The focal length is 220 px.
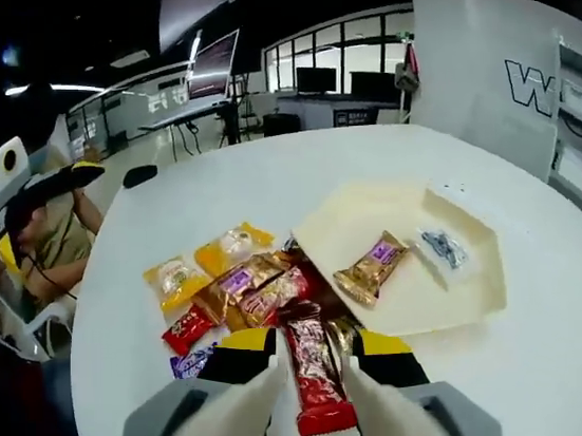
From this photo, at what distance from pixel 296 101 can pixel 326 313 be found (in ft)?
8.664

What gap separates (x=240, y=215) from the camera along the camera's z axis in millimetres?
293

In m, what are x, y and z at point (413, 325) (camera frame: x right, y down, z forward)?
(0.091, 0.081, 0.136)

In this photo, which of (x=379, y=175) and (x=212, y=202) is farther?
(x=379, y=175)

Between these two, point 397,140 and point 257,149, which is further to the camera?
point 397,140

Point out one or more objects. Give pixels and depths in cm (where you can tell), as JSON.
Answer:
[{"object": "long glossy red foil bar", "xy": [317, 379], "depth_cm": 10.8}, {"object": "small crinkled clear-and-blue sachet", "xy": [443, 247]}, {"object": "glossy gold-and-purple foil bar", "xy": [370, 268], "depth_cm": 17.1}]

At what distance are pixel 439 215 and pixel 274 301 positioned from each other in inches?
8.68

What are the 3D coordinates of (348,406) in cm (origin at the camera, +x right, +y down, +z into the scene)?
(3.0, 10.8, 9.0)

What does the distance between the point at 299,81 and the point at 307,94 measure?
0.749 feet

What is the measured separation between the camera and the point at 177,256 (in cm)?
23.2

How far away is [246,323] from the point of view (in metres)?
0.150

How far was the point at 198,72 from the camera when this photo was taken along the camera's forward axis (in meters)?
0.701

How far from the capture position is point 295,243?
0.225 meters

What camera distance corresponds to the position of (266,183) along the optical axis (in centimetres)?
37.2

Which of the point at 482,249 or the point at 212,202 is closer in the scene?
the point at 482,249

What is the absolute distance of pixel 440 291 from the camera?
6.14 inches

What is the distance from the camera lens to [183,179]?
0.425 metres

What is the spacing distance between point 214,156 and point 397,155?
0.451m
